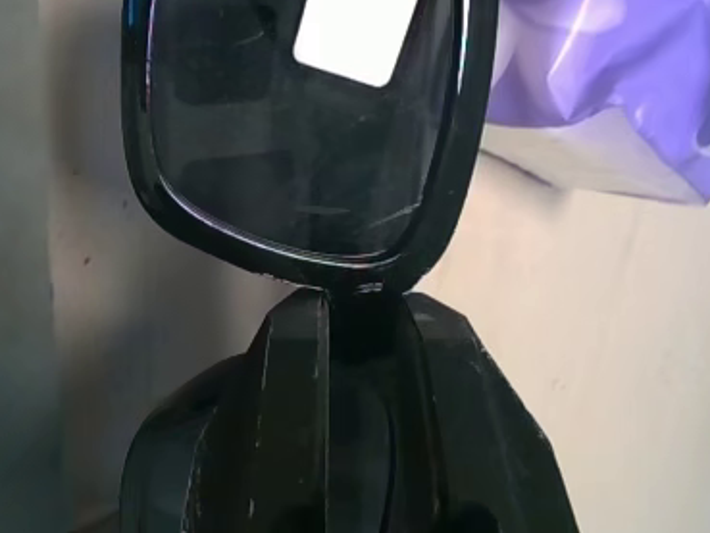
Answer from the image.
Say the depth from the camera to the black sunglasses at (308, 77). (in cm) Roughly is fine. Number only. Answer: 11
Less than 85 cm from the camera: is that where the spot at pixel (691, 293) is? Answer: Yes.
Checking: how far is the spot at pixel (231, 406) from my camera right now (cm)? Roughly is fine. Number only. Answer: 10
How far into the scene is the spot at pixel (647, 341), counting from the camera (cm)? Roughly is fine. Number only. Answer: 48
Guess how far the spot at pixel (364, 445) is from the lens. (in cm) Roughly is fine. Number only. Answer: 12
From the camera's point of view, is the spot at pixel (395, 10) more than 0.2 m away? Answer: No.
